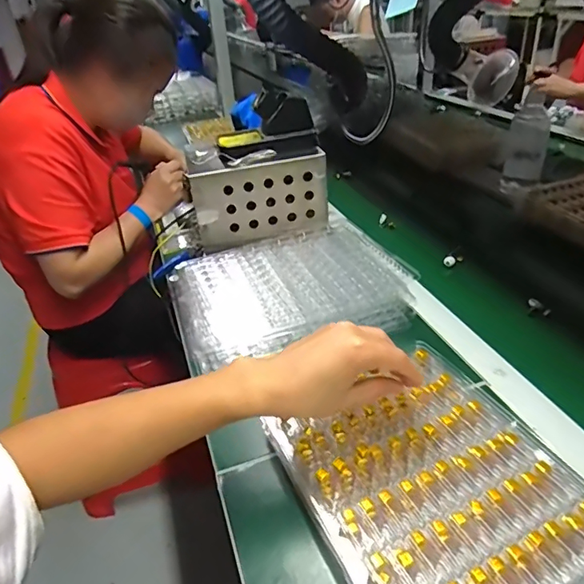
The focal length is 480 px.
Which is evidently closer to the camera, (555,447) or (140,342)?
(555,447)

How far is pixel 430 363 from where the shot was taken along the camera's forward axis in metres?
0.508

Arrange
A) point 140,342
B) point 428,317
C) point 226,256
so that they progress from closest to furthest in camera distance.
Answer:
1. point 428,317
2. point 226,256
3. point 140,342

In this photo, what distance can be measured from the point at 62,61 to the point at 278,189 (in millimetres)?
484

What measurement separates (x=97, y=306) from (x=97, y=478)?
2.251 ft

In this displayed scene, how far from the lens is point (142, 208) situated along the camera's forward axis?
0.944m

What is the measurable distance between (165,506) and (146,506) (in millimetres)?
47

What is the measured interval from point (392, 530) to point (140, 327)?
816mm

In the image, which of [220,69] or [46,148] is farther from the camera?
[220,69]

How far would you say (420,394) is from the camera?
469mm

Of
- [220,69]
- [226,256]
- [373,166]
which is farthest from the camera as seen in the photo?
[220,69]

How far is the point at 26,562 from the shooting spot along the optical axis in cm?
33.9

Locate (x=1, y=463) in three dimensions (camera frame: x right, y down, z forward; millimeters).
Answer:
(-211, 124, 349)

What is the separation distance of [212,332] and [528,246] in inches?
23.40

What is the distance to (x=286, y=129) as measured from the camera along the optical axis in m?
0.721

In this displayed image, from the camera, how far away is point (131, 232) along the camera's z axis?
0.936 m

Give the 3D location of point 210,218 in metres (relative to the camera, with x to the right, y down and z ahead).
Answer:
(-0.122, -0.110, 0.716)

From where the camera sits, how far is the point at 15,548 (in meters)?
0.328

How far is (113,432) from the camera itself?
373 millimetres

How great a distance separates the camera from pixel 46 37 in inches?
32.54

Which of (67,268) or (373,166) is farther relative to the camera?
(373,166)

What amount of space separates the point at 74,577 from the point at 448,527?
1.071m

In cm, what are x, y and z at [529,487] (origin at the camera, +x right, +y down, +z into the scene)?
(18.5, 15.3, 37.6)
